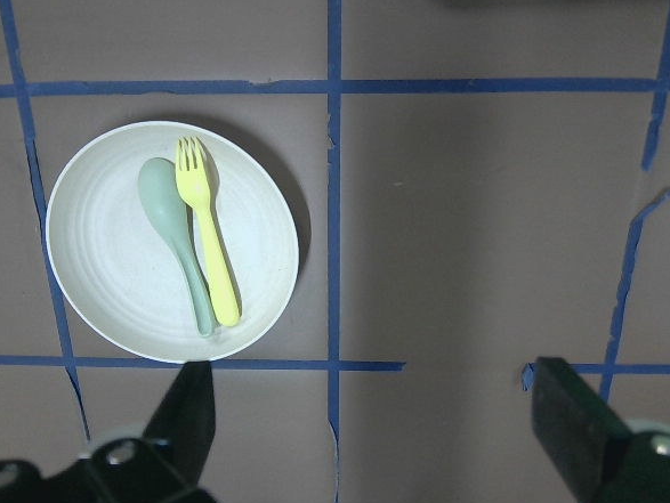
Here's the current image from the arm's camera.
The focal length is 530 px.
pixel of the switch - Not in the image.
